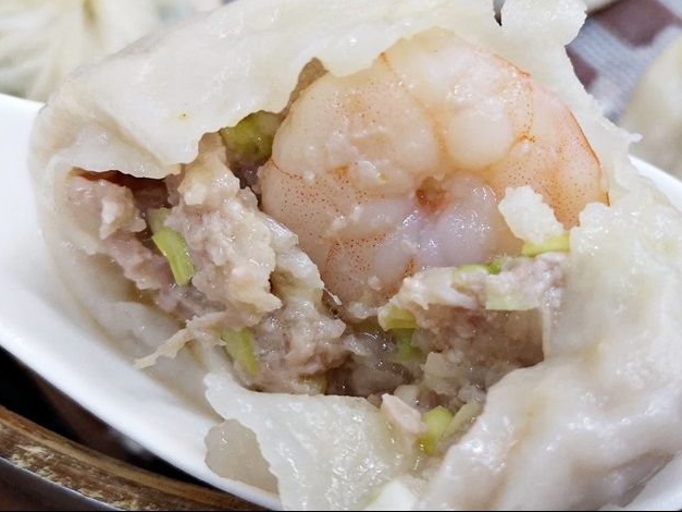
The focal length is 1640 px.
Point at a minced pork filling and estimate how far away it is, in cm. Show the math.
Pixel: (292, 301)
Endpoints: (74, 204), (530, 364)
Apparent span = sqrt((530 - 74)**2 + (364 - 204)**2) = 483 px
Real span ~ 3.9 cm
Distance from the camera = focal length * real span / apparent span = 1640 * 3.9 / 483 = 13.2 cm
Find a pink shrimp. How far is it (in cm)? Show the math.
Pixel: (420, 163)
Endpoints: (263, 207), (574, 123)
Apparent span = sqrt((574 - 263)**2 + (207 - 123)**2) = 322 px
Real span ~ 2.6 cm
Distance from the camera = focal length * real span / apparent span = 1640 * 2.6 / 322 = 13.2 cm
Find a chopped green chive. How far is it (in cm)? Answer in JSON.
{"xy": [170, 246], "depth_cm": 13.2}
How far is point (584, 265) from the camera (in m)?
0.123
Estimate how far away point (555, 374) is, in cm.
12.1
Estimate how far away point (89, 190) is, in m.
0.133
